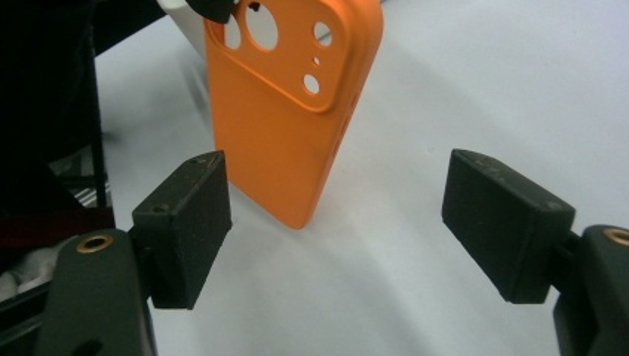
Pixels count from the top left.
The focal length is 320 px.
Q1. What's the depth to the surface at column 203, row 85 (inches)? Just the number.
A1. 13.7

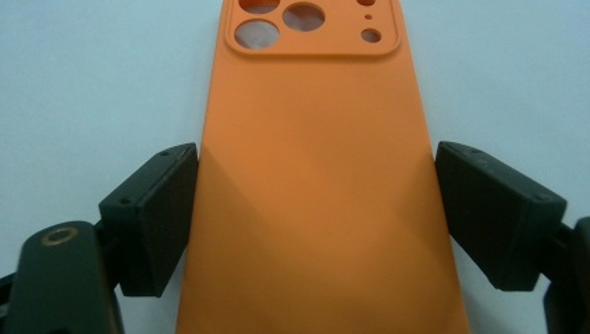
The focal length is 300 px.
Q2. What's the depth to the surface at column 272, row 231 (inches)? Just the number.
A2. 3.1

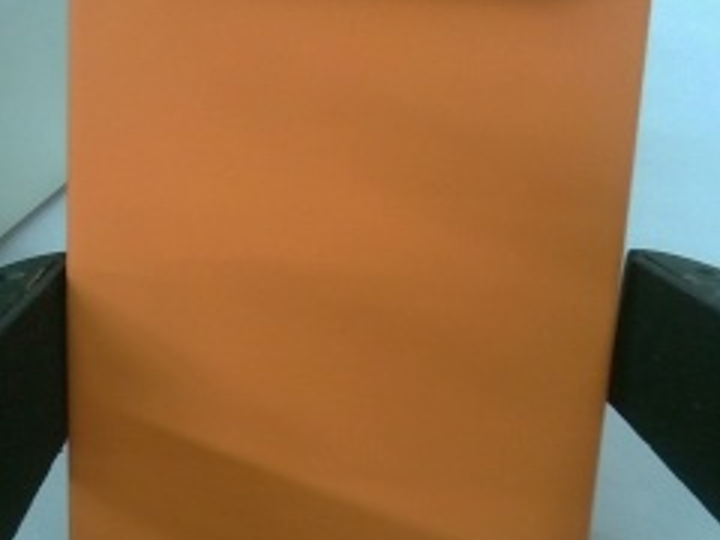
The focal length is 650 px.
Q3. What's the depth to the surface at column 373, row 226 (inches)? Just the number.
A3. 3.3

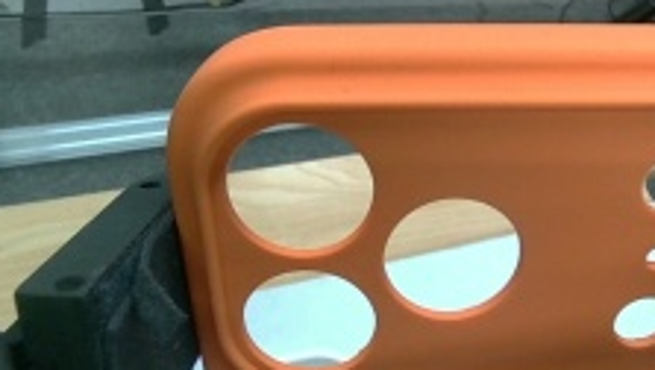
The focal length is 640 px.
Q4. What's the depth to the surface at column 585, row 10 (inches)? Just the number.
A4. 69.2

